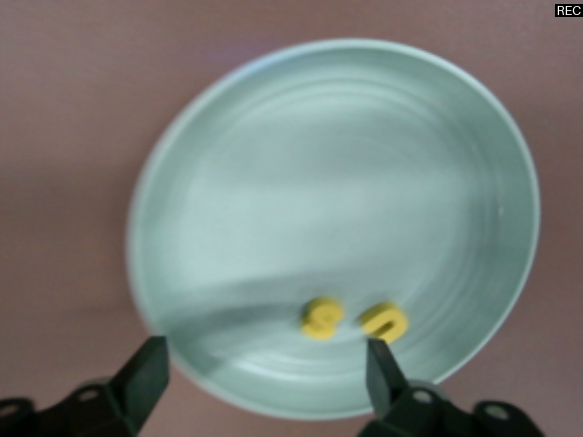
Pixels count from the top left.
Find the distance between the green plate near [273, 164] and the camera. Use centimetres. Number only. 17.1
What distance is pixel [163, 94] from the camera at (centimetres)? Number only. 16.0
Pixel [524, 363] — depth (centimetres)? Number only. 23.9
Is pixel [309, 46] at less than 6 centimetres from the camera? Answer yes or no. No.
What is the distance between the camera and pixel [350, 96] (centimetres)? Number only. 15.9
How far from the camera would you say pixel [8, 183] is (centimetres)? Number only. 16.6
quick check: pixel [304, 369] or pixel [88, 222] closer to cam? pixel [88, 222]
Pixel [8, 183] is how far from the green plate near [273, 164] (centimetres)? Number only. 12.7
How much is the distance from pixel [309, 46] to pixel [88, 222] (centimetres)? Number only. 13.5
